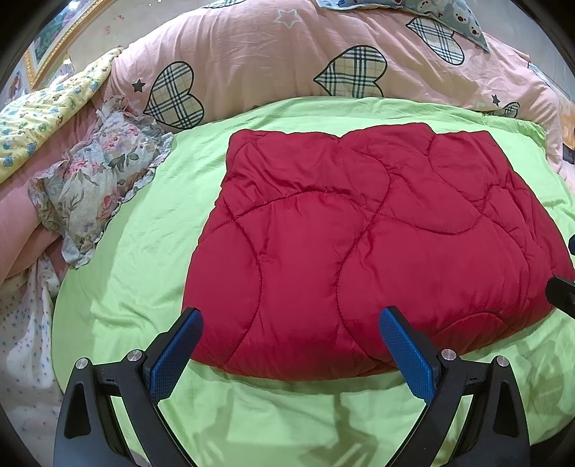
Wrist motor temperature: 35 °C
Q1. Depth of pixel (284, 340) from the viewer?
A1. The depth is 6.4 inches.

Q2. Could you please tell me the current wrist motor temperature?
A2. The wrist motor temperature is 35 °C.

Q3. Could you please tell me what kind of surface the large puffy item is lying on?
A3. It is lying on what looks like a bed covered with a plain fabric sheet.

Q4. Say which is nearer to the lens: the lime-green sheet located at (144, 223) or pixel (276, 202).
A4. Pixel (276, 202) sits closer.

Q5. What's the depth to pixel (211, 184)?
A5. I'd say 17.6 inches.

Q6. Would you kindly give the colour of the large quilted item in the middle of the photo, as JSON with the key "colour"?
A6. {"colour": "red"}

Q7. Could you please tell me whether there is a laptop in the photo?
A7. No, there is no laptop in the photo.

